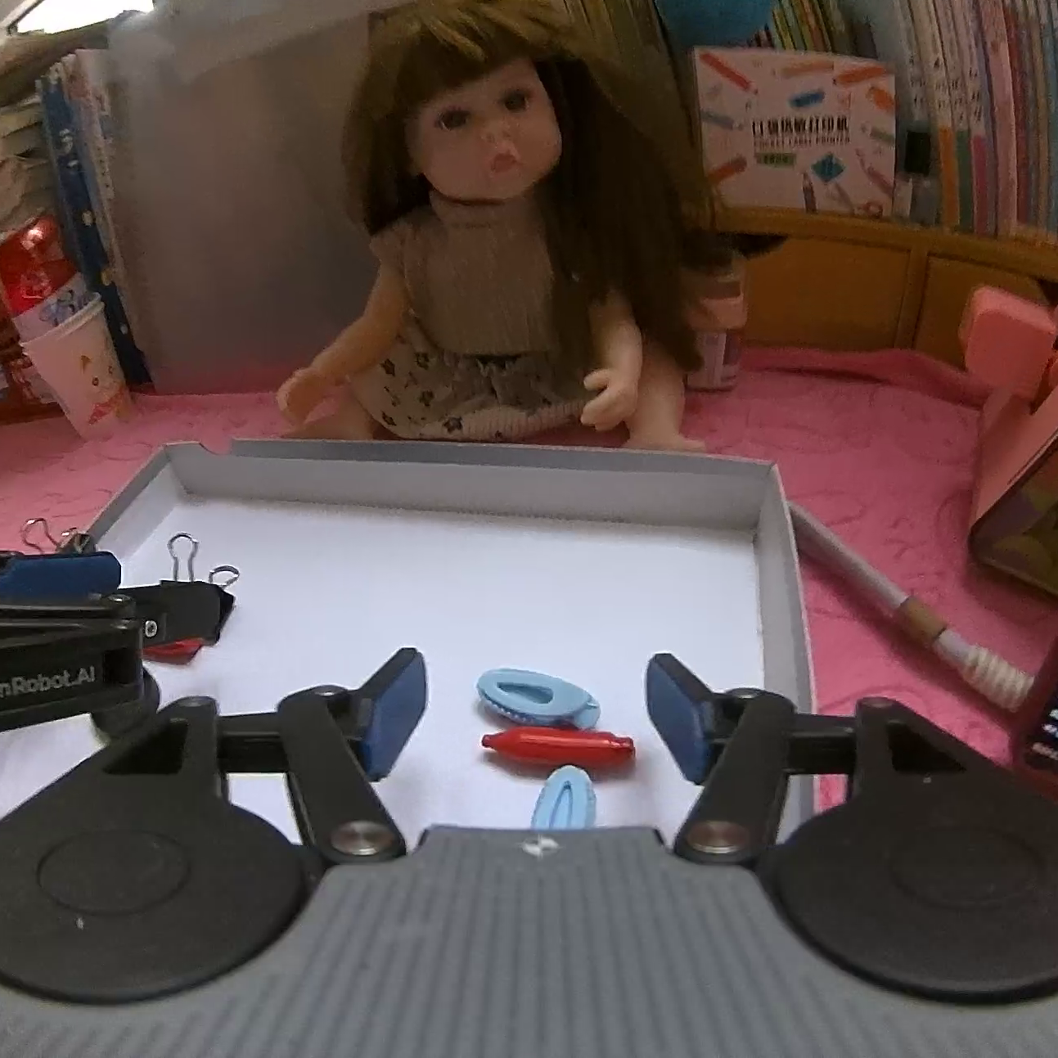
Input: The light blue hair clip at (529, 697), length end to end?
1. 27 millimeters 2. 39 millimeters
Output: 2
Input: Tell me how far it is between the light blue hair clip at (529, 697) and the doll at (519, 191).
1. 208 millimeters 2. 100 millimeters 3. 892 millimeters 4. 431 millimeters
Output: 1
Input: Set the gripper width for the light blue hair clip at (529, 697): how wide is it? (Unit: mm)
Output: 16 millimeters
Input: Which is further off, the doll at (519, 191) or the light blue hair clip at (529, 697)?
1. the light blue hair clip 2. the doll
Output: 2
